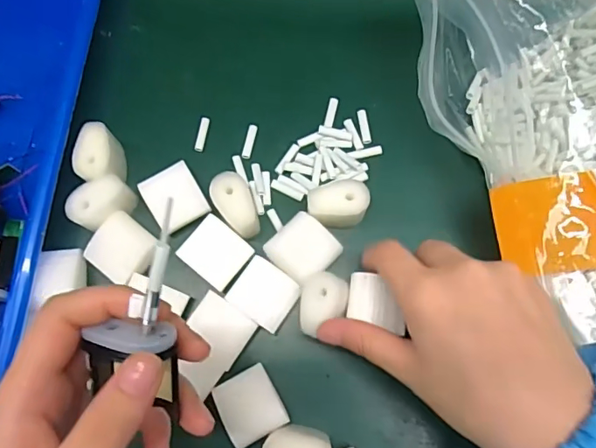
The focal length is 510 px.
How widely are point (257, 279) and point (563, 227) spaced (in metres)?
0.178

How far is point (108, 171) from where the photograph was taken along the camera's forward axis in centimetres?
30.7

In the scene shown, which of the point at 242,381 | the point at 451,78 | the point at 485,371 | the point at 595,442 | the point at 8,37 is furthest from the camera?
the point at 8,37

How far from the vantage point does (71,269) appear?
12.12 inches

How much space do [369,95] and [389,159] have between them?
4.8 centimetres

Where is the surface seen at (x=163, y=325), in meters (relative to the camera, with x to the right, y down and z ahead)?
(-0.051, 0.039, 0.195)

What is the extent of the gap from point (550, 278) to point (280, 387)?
16.6cm

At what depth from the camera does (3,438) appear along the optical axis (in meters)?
0.170

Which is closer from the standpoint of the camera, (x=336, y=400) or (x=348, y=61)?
(x=336, y=400)

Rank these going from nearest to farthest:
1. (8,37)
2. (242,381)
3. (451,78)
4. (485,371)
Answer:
1. (485,371)
2. (242,381)
3. (451,78)
4. (8,37)

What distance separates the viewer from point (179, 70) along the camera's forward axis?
0.354m

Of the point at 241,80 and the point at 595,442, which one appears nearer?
the point at 595,442

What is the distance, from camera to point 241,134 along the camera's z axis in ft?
1.121

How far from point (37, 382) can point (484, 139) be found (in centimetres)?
28.1

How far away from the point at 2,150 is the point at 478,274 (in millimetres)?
300

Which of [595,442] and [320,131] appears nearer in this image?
[595,442]

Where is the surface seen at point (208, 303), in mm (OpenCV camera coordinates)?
(-53, 47, 301)

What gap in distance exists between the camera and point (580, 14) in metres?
0.334

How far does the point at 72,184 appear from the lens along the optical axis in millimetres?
304

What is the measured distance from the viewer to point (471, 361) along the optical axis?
21.9cm

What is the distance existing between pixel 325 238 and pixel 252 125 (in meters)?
0.097

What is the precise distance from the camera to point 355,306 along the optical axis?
0.295m

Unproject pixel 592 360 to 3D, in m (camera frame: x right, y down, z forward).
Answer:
(0.129, 0.060, 0.223)
